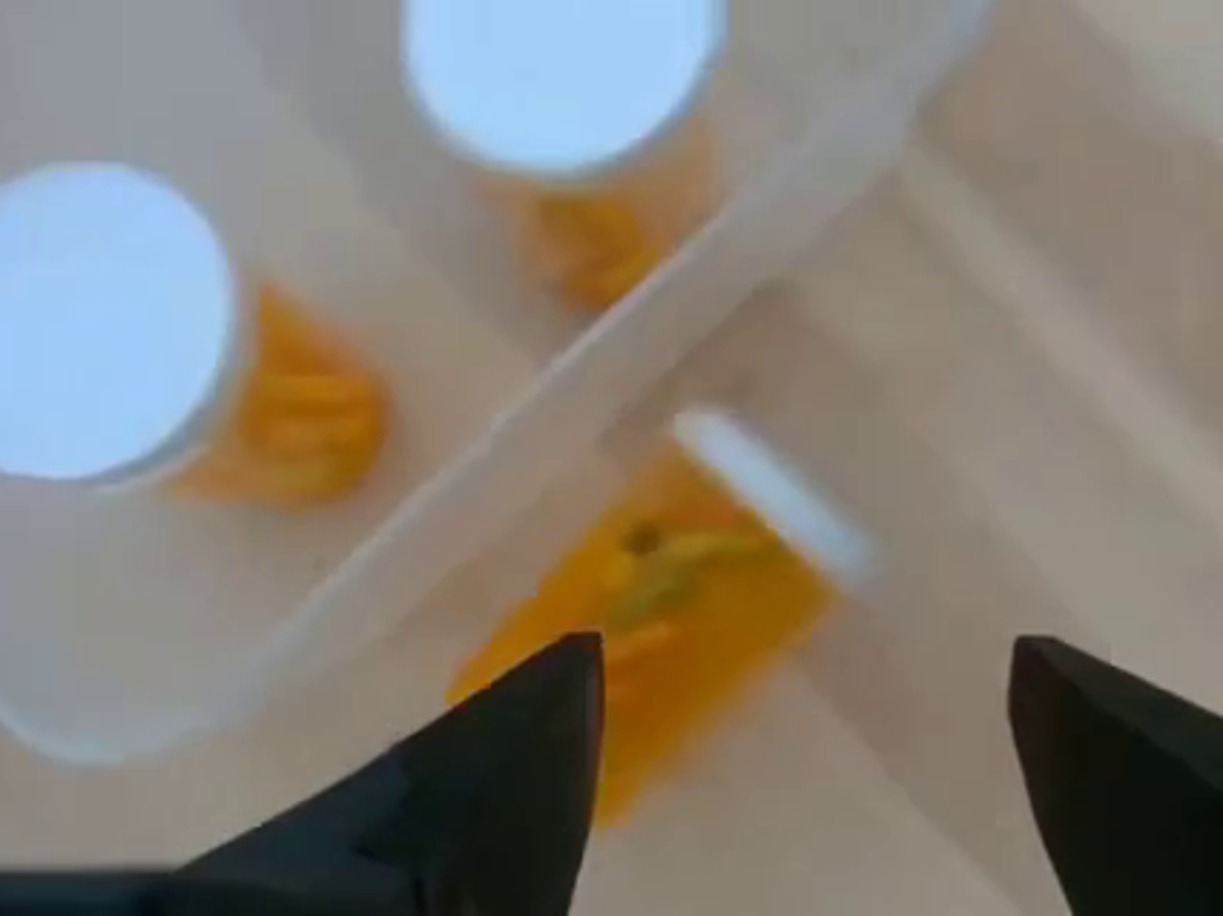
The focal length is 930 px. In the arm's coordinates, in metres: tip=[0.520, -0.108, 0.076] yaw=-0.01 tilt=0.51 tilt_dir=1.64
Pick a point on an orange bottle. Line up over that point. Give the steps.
Orange bottle: pixel (650, 607)
Where the gripper would land: (787, 666)
Error right in the image ≈ -0.024 m
Error up in the image ≈ 0.010 m
Image right, in the arm's axes = (cos(yaw), sin(yaw)) = (cos(-0.01), sin(-0.01)) = (1.000, -0.010)
Image up, in the arm's axes = (-sin(yaw), cos(yaw)) = (0.010, 1.000)
Move = error right · image right + error up · image up = -0.024 · (1.000, -0.010) + 0.010 · (0.010, 1.000) = (-0.024, 0.010) m
New position = tip + move = (0.520, -0.108) + (-0.024, 0.010) = (0.496, -0.098) m
Length of the move = √((-0.024)² + 0.010²) = 0.026 m
Already lined up (within 0.02 m)? 0.026 ≥ 0.02, so no
